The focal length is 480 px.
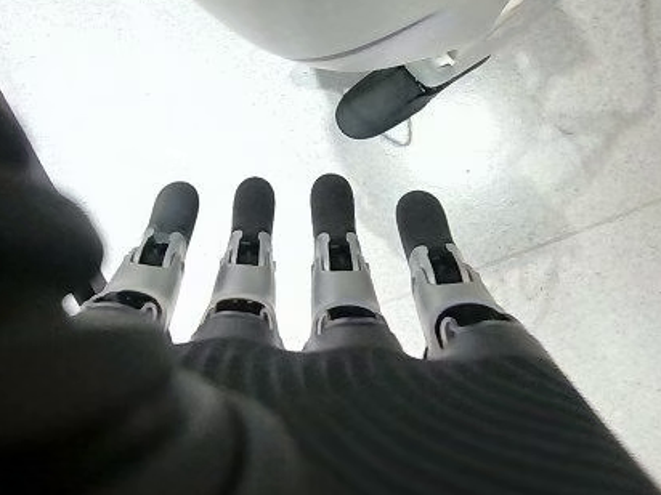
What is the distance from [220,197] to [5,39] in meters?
0.388

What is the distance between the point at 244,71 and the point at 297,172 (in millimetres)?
148

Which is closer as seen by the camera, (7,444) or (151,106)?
(7,444)

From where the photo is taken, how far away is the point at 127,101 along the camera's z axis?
614 millimetres

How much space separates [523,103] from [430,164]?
0.118 meters

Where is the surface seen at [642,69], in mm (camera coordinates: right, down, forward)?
(321, -188, 541)

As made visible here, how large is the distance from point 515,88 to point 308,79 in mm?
235

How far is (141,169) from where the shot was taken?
2.088ft

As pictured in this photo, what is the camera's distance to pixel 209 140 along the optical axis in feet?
2.033

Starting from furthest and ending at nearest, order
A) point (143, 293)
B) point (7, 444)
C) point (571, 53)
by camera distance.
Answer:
point (571, 53) → point (143, 293) → point (7, 444)

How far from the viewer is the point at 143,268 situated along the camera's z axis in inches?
4.05

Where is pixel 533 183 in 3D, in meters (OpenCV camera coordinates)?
(0.231, -0.077, 0.596)

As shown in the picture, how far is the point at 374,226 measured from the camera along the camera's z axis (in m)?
0.623

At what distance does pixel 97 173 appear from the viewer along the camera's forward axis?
643mm

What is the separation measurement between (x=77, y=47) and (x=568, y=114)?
2.035 feet

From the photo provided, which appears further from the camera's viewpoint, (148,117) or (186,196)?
(148,117)

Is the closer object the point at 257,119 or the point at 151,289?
the point at 151,289

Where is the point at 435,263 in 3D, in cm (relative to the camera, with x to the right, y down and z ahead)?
(2.3, 0.3, 11.2)

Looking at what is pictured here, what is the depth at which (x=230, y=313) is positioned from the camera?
0.097m

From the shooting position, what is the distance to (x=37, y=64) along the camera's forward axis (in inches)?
23.90

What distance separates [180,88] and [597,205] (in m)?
0.522

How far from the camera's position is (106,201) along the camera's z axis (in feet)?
2.135

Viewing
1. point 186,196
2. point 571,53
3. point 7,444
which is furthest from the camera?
point 571,53
